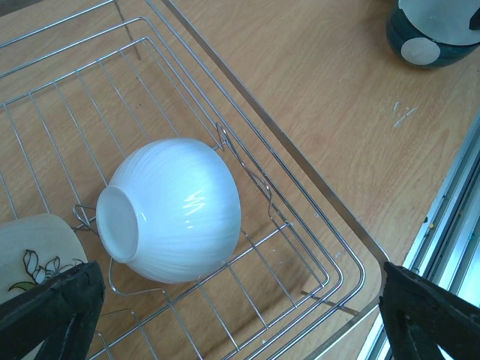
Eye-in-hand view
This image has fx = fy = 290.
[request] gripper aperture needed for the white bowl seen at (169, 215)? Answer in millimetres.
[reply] Maybe 103 mm.
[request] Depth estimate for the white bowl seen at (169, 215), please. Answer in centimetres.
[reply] 19 cm from the camera.
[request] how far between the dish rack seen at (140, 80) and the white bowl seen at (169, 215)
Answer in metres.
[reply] Close to 0.26 m.
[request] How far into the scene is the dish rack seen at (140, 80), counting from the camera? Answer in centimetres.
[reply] Approximately 38 cm.
